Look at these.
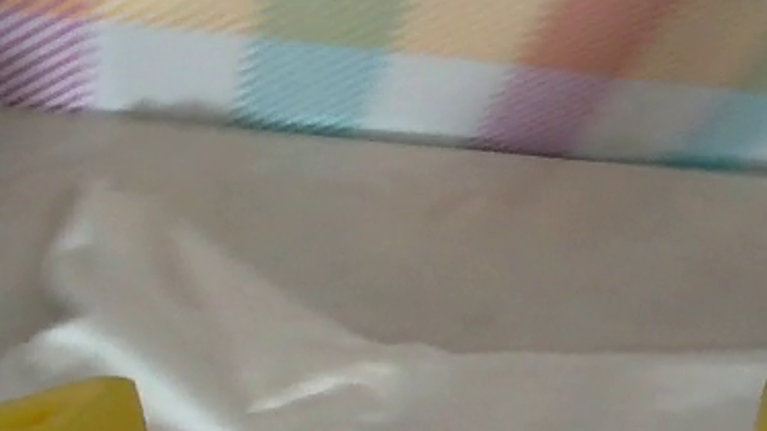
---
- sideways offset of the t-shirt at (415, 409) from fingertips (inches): left by 0.6
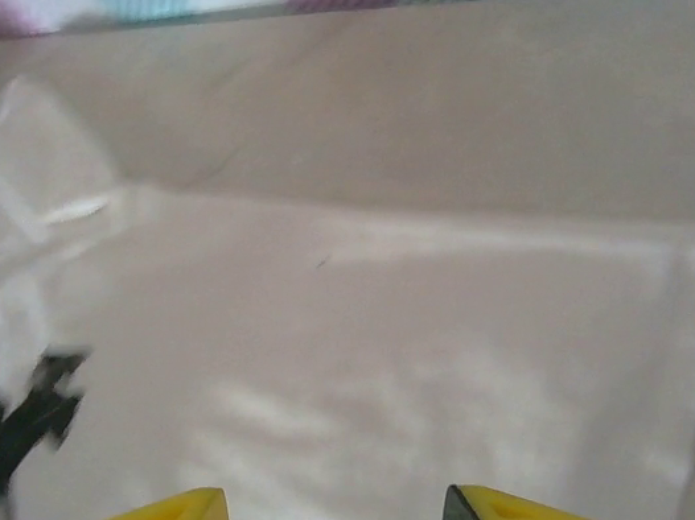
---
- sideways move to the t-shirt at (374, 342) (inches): right by 1.0
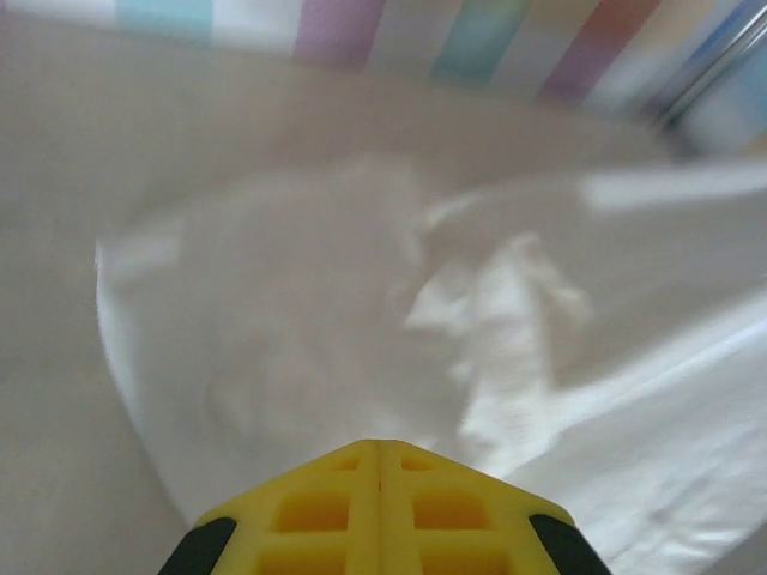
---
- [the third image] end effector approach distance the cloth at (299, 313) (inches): 9.7
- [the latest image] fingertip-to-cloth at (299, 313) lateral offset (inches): left by 2.3
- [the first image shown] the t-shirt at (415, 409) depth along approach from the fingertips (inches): 10.3
